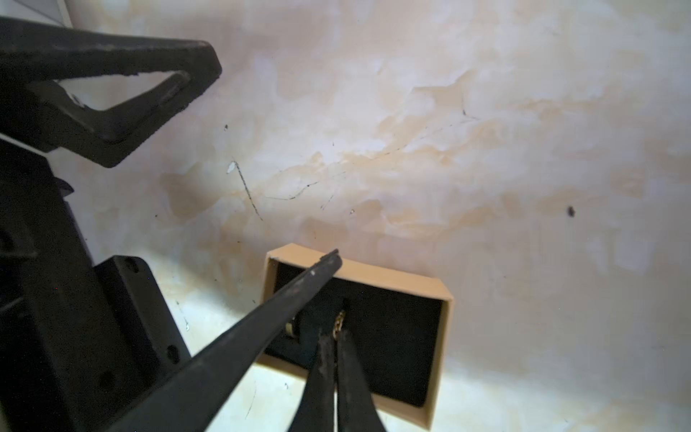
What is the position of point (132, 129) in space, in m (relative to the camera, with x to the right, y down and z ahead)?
(-0.097, -0.035, 0.115)

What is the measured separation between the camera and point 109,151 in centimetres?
11.7

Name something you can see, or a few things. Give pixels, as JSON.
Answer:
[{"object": "small ring", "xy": [339, 320]}, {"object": "box", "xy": [446, 299]}, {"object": "foam", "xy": [396, 336]}]

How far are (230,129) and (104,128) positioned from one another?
5.4 centimetres

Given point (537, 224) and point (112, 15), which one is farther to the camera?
point (112, 15)

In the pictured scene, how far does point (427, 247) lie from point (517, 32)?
0.328 feet

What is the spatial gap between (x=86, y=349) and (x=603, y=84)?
0.708 feet

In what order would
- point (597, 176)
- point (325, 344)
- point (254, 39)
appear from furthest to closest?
point (254, 39), point (597, 176), point (325, 344)

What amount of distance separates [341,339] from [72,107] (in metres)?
0.138

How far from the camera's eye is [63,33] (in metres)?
0.078

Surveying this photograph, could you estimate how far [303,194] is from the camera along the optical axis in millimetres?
129

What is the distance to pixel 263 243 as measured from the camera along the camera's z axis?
13.4 cm

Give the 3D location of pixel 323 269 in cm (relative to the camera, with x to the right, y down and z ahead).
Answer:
(-0.5, 2.0, 8.3)

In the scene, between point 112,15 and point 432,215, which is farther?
point 112,15

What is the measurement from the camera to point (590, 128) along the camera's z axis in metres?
0.105

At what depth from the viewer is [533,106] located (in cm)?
10.9

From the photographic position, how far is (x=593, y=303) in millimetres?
106

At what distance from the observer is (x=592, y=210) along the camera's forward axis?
105mm
